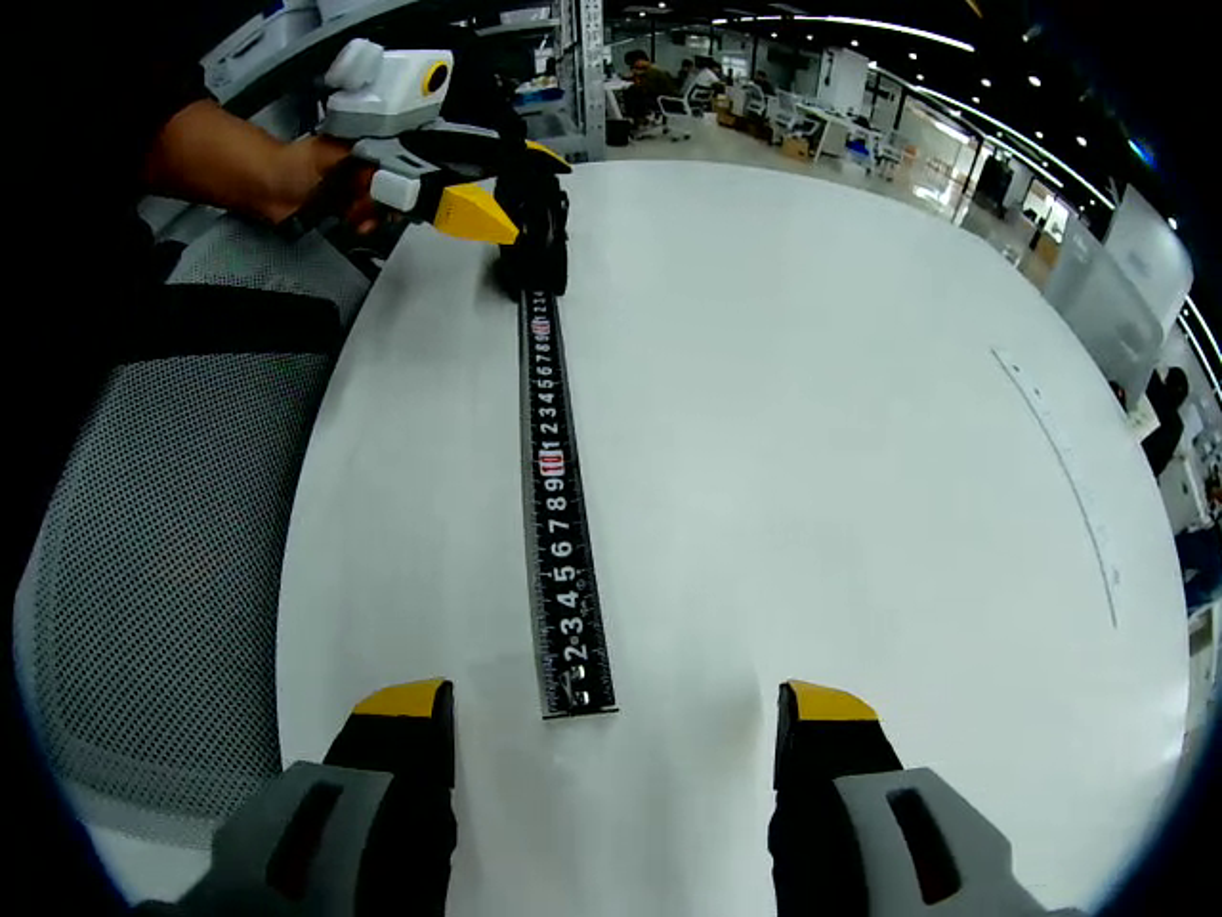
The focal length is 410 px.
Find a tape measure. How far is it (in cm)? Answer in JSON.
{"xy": [569, 640], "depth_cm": 13.6}
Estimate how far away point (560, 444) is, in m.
0.18
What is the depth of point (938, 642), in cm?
13.9
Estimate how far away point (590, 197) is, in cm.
35.1
